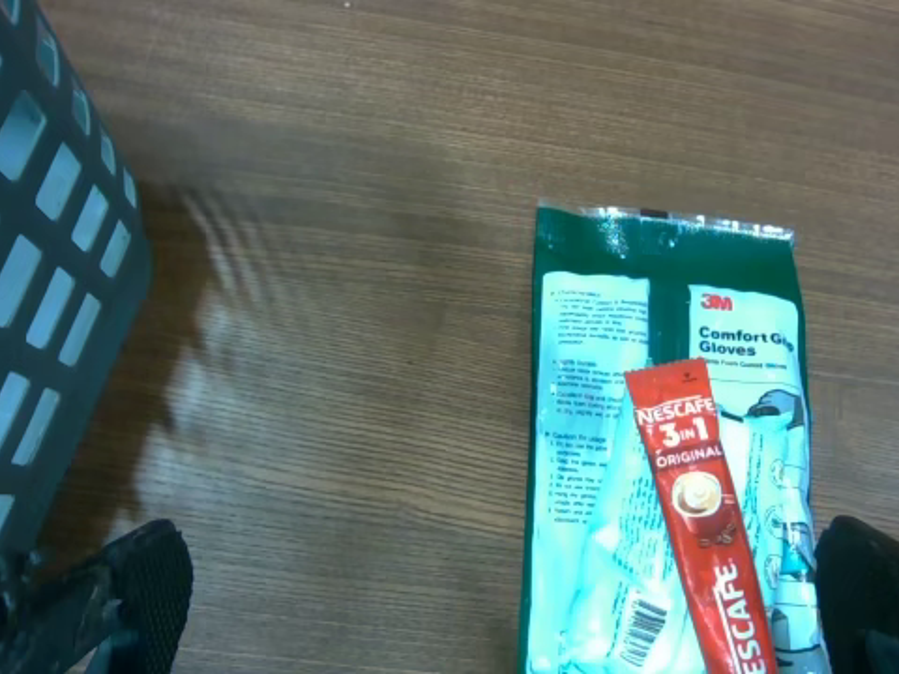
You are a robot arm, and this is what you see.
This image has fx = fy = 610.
Measured from the fingertips in the gripper frame, the barcode @ (648, 616) lies five centimetres to the right, twelve centimetres down and eight centimetres forward.
The forward offset of the basket @ (29, 255) from the gripper's fingertips along the approach axis is ten centimetres.
For the fingers to line up with the basket @ (29, 255), the hand should shift fourteen centimetres to the left.
The along-axis distance from the fingertips to the package @ (665, 289) works out to twenty centimetres.
The package @ (665, 289) lies to the gripper's right.
